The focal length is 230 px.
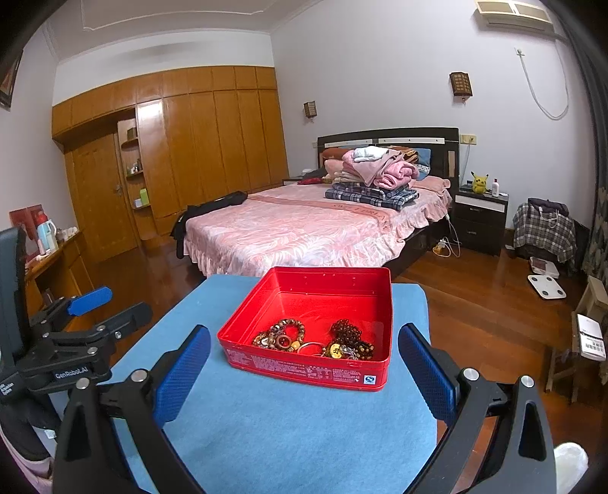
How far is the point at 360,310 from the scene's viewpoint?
434 mm

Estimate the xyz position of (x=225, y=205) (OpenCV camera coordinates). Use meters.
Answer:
(-0.682, -0.470, 1.910)

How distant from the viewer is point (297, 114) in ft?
10.260

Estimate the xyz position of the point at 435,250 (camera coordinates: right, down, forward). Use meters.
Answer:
(1.055, -0.067, 1.665)

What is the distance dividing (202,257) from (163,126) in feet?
7.738

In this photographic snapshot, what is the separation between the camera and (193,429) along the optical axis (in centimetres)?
23.1

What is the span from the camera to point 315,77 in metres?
2.545

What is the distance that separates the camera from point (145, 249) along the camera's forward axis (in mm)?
2828

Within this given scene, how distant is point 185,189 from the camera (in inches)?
111.78

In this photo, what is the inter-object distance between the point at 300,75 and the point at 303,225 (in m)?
3.069

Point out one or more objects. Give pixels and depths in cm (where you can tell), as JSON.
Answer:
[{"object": "multicoloured bead bracelet", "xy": [282, 336]}, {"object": "red tin", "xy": [364, 304], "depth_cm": 44.8}, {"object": "thin silver ring", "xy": [309, 347]}]

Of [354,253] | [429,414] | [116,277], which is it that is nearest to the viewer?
[429,414]

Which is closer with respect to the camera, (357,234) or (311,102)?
(357,234)

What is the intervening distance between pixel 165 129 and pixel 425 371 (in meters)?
3.470

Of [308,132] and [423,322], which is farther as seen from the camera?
[308,132]

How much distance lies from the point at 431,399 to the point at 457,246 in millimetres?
2034

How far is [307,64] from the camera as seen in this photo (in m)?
2.521

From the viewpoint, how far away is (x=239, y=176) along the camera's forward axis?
3.315 m
